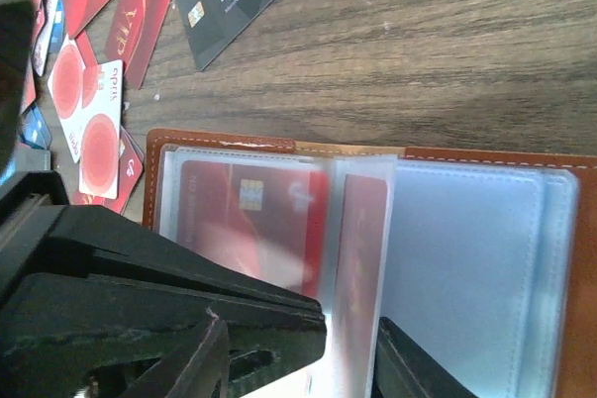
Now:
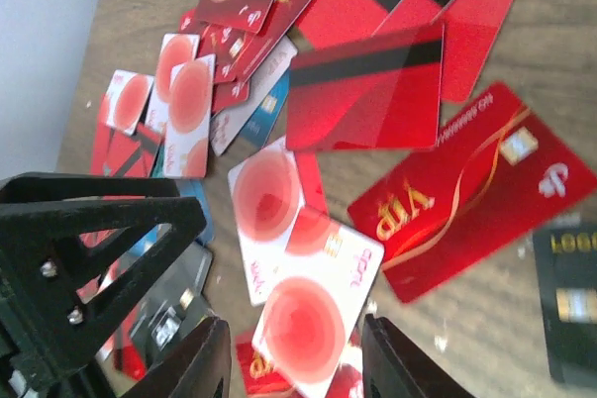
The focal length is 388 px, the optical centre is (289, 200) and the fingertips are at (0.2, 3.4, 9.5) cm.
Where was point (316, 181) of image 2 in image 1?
[88, 48]
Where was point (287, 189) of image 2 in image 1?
[76, 65]
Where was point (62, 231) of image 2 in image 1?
out of view
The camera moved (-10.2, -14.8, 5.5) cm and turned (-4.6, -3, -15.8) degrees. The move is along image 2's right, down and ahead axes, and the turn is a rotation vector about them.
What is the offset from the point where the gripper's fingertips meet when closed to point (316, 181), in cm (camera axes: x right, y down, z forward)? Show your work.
In image 1: (88, 48)
Lens distortion: small
With the camera's turn undone = (88, 48) rotated by (4.6, 3, 15.8) degrees = (159, -33)
Disparity in y = -33 - 181 = -214 px
Pixels from centre = -33 - 200 = -233 px
Depth = (focal length × move down - pixels from centre × move ahead) / disparity = (388 × (-14.8) - (-233) × 5.5) / (-214) = (-5742.4 - (-1281.5)) / (-214) = -4460.9 / (-214) = 20.8 cm
Right of the camera = (x - centre x) × depth / focal length = (316 - 289) × 20.8 / 388 = 1.4 cm
Down from the camera = (y - centre y) × depth / focal length = (181 - 200) × 20.8 / 388 = -1.0 cm
Offset = (right, down, depth) - fingertips = (1.4, -1.0, 20.8) - (0.2, 3.4, 9.5) = (1.2, -4.4, 11.3) cm
Is that point where the fingertips would close? no
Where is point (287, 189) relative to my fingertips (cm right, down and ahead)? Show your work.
In image 1: (76, 65)
Lens distortion: small
With the camera's turn undone = (76, 65) rotated by (4.6, 3, 15.8) degrees = (143, -18)
Disparity in y = -18 - 189 = -207 px
Pixels from centre = -18 - 200 = -218 px
Depth = (focal length × move down - pixels from centre × move ahead) / disparity = (388 × (-14.8) - (-218) × 5.5) / (-207) = (-5742.4 - (-1199)) / (-207) = -4543.4 / (-207) = 21.9 cm
Right of the camera = (x - centre x) × depth / focal length = (287 - 289) × 21.9 / 388 = -0.1 cm
Down from the camera = (y - centre y) × depth / focal length = (189 - 200) × 21.9 / 388 = -0.6 cm
Offset = (right, down, depth) - fingertips = (-0.1, -0.6, 21.9) - (0.2, 3.4, 9.5) = (-0.3, -4.0, 12.4) cm
Is that point where the fingertips would close? no
